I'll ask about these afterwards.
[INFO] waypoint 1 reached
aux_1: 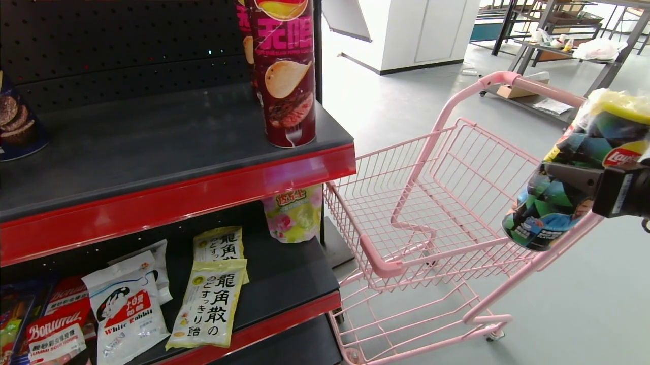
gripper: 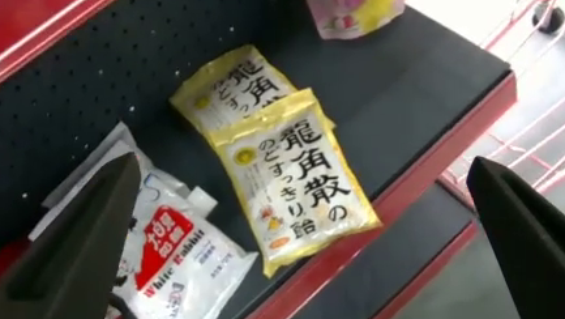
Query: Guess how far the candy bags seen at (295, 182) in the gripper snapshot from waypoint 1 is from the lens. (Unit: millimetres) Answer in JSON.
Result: {"estimate_mm": 479}
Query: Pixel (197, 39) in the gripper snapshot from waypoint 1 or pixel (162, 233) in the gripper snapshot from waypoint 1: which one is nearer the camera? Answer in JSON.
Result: {"estimate": "pixel (162, 233) in the gripper snapshot from waypoint 1"}
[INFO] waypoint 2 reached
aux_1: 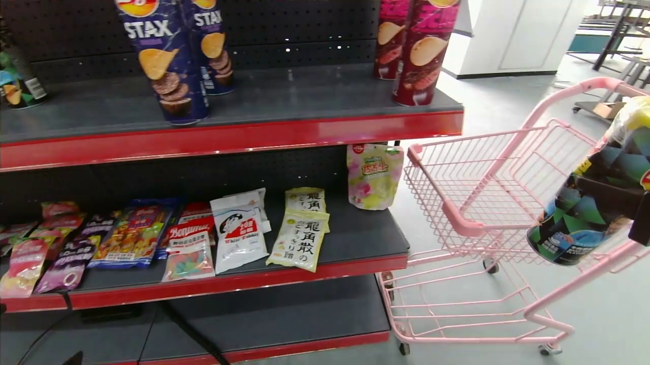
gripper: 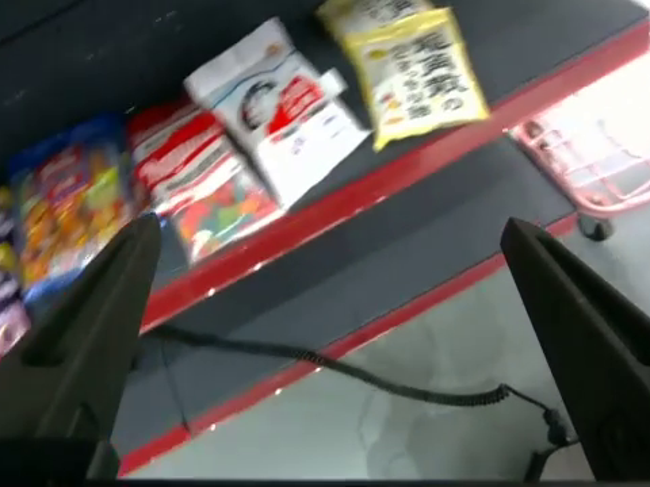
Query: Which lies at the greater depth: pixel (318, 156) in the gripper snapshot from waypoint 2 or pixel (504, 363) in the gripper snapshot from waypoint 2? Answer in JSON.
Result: {"estimate": "pixel (504, 363) in the gripper snapshot from waypoint 2"}
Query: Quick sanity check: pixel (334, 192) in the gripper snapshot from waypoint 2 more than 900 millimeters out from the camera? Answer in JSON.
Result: {"estimate": false}
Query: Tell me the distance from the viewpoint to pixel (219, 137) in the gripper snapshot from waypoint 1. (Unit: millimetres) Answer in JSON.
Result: {"estimate_mm": 531}
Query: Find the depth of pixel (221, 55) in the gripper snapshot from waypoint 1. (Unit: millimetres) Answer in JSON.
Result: {"estimate_mm": 603}
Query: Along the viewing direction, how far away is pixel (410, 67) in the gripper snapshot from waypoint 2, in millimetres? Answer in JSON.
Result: {"estimate_mm": 569}
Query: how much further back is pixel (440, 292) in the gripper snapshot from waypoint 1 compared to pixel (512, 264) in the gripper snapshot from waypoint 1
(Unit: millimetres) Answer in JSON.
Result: {"estimate_mm": 771}
